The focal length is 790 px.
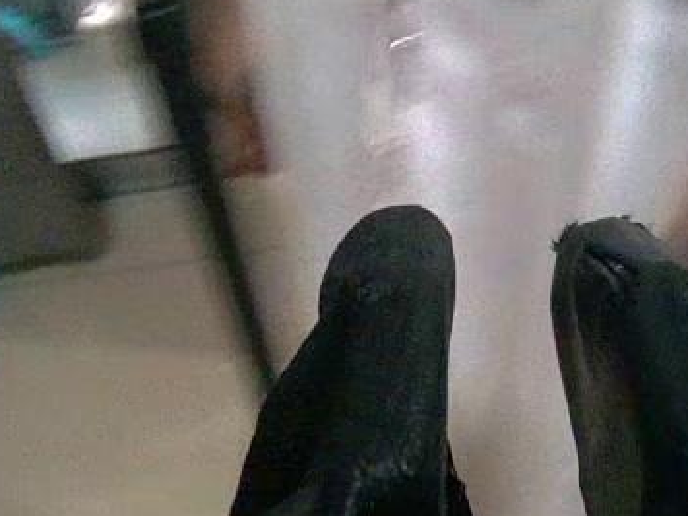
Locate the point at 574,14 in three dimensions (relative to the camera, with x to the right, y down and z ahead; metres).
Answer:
(0.076, -0.080, 0.245)

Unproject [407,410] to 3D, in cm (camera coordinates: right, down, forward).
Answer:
(0.5, 1.2, 6.6)

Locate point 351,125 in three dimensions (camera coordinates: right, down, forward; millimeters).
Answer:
(4, -59, 351)

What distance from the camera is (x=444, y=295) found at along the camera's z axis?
81 mm

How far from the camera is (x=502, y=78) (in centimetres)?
28.4

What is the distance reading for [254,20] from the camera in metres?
0.361

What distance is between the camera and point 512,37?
0.270m

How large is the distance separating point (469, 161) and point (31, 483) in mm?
826

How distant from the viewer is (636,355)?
0.070 meters

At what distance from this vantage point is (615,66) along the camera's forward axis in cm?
24.7

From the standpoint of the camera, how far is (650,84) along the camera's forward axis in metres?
0.242

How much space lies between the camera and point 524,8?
10.15 inches

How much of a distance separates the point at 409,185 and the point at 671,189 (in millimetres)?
121

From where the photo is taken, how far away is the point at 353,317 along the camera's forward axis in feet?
0.243

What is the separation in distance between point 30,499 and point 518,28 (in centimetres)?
88.4

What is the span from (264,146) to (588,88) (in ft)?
0.708

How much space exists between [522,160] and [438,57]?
0.169 feet
